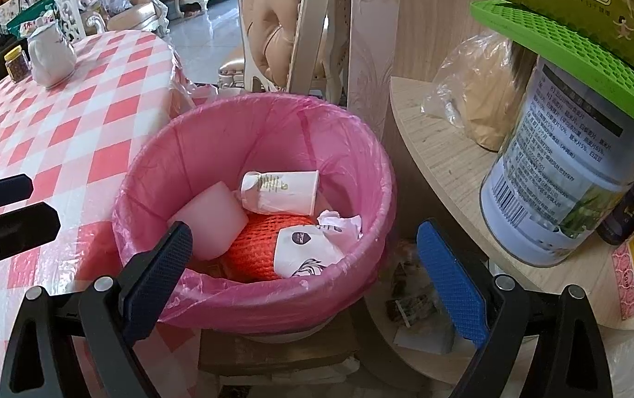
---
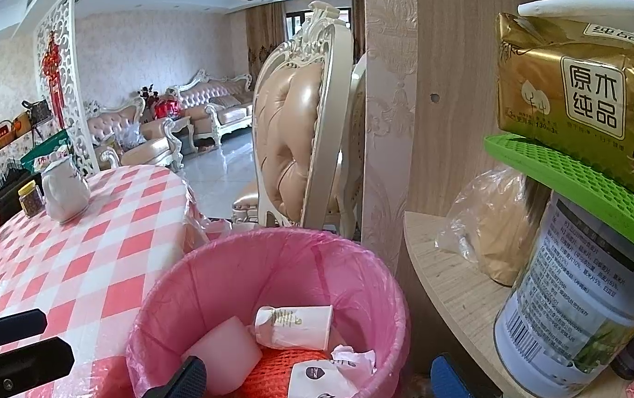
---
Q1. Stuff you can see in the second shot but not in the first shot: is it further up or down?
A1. up

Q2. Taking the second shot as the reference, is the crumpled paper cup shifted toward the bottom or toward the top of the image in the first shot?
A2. toward the top

